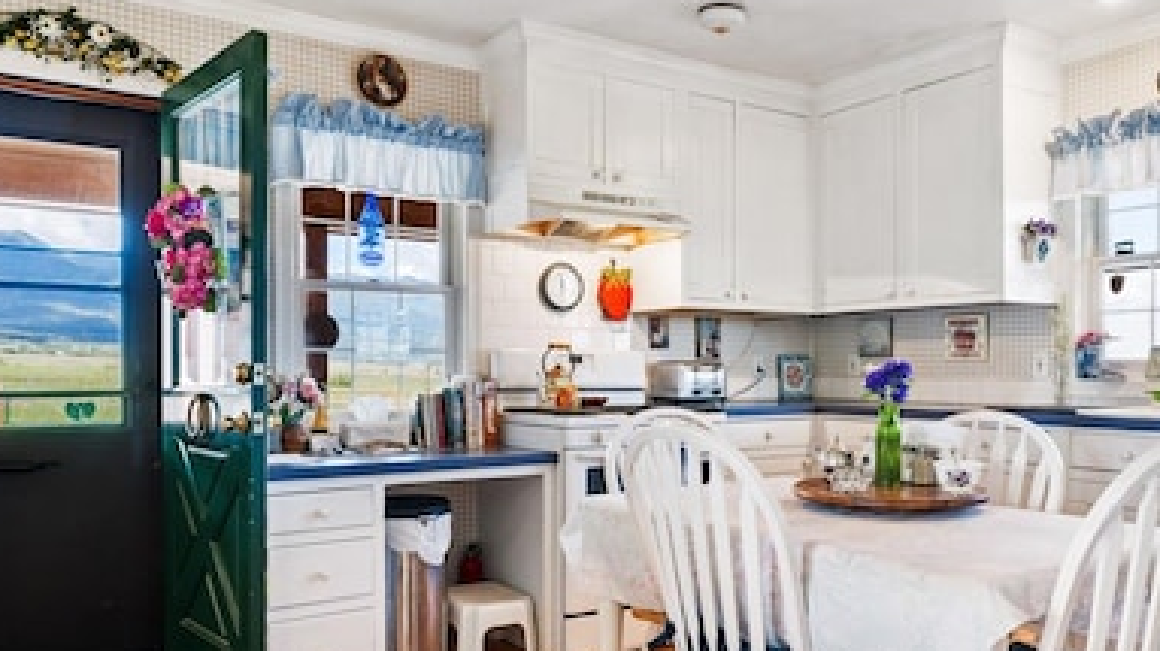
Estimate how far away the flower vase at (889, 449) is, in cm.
242.0
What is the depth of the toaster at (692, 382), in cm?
450.0
